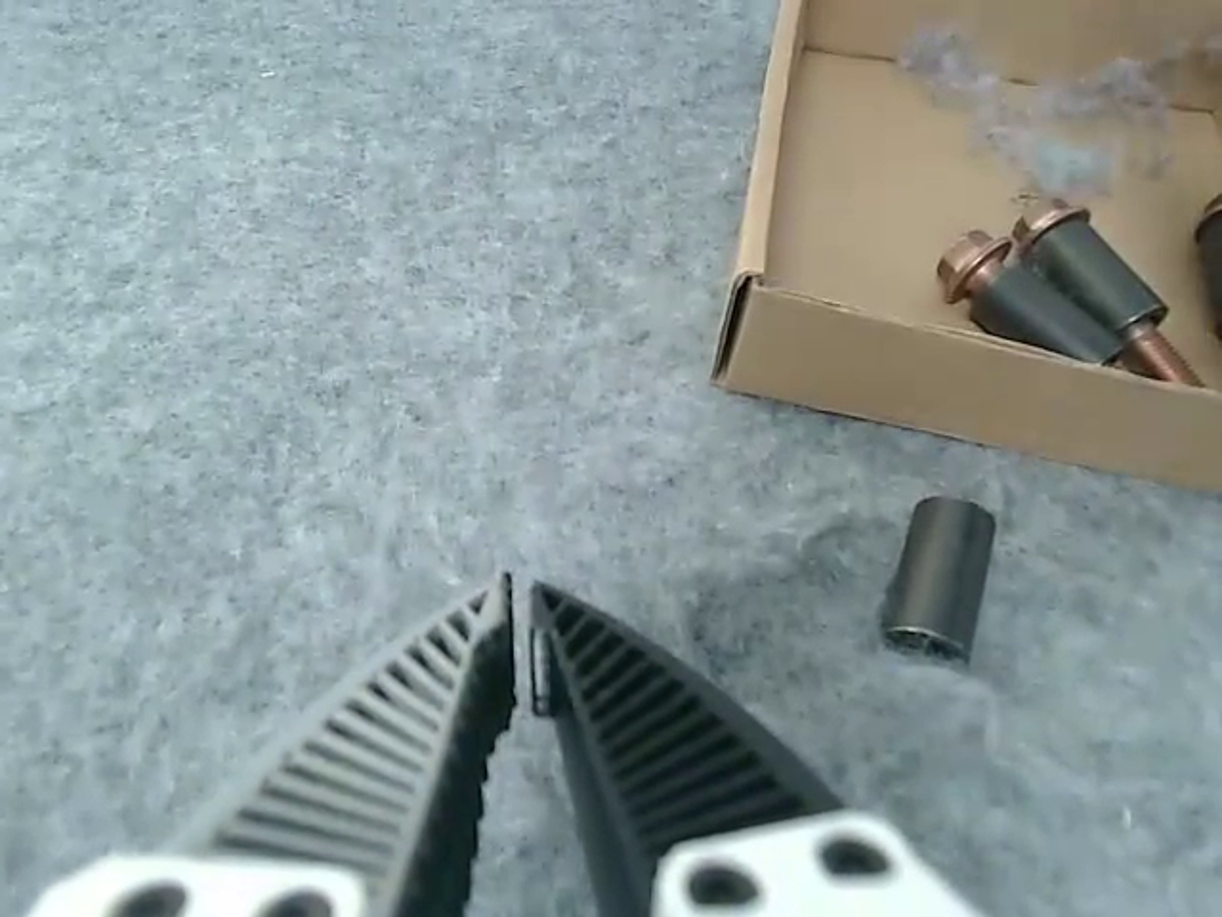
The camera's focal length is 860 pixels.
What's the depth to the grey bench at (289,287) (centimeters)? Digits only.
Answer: 22.5
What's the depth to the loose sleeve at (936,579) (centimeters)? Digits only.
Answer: 17.5
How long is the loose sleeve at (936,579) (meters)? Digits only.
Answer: 0.033
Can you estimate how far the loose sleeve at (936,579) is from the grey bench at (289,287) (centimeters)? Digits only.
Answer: 17.1
